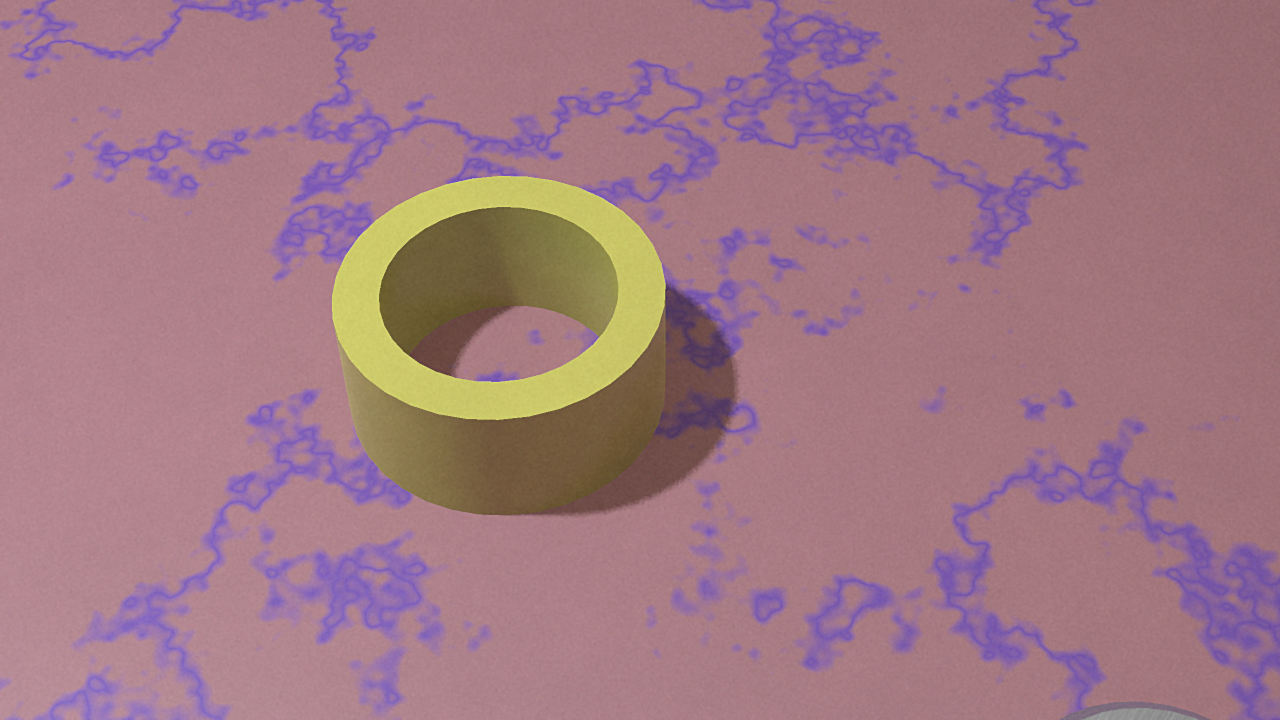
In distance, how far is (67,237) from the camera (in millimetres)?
681

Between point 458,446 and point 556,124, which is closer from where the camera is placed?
point 458,446

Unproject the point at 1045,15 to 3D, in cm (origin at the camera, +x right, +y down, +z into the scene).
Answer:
(16.4, -13.9, 75.9)

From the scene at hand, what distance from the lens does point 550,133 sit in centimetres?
71.5

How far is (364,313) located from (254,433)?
0.06 m

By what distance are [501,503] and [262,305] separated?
12.8cm

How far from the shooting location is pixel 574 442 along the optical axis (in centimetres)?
57.9

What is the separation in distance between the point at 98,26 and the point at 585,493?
1.025ft

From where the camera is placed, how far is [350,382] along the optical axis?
591 millimetres

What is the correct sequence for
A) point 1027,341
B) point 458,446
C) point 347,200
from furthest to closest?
point 347,200, point 1027,341, point 458,446

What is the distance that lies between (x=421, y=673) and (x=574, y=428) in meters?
0.09

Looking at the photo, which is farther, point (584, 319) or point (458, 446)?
point (584, 319)

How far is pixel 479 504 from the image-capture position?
0.59 metres

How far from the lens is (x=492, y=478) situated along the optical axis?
0.58 meters

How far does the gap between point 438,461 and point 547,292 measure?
9.2 centimetres

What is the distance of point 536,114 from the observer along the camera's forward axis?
0.72 meters

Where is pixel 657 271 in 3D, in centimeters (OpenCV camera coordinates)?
(0.6, -2.8, 60.0)

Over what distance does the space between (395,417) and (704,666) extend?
4.75 inches

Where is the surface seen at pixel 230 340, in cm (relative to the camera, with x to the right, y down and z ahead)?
(-14.1, -0.7, 64.7)

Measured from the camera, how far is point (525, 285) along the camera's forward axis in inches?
25.53

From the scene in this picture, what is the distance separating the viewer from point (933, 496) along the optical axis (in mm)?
600

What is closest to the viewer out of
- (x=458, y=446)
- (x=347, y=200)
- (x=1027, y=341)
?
(x=458, y=446)
